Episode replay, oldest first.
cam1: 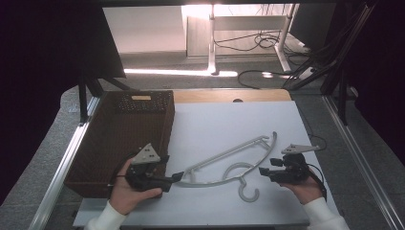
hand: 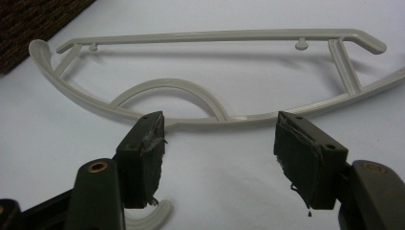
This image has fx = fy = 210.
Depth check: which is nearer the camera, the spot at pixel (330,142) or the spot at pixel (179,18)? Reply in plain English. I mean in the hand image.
It looks like the spot at pixel (330,142) is nearer.

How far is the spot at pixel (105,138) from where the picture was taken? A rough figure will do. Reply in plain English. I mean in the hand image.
Roughly 202 mm.

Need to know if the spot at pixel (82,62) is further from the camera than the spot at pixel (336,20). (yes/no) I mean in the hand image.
yes

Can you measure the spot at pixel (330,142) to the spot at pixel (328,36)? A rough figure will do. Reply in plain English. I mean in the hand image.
Best guess: 173 mm.

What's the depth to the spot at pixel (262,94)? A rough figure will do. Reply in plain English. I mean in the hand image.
Approximately 188 mm.

